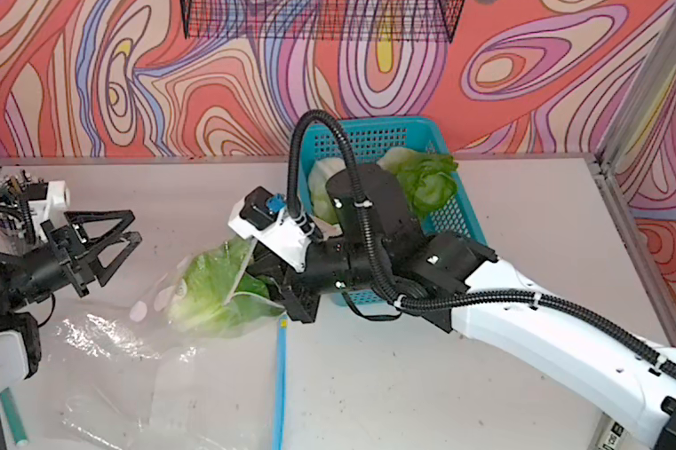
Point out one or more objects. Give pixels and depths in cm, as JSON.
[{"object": "teal plastic basket", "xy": [458, 217], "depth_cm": 103.1}]
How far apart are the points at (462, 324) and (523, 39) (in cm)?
69.2
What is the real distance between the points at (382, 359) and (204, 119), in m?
0.537
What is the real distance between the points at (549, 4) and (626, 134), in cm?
32.4
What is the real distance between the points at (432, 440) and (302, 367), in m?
0.204
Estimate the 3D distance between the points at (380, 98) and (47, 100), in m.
0.596
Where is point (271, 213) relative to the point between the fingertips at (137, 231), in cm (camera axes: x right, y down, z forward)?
16.6, -2.0, -16.7
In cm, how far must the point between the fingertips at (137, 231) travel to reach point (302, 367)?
32.4
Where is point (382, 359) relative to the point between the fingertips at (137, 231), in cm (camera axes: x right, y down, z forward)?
33.2, 19.3, 16.2
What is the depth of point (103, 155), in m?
1.251
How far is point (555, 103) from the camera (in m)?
1.187
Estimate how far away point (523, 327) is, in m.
0.525
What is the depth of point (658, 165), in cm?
111.9
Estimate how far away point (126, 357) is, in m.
0.954
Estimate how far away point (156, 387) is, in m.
0.926
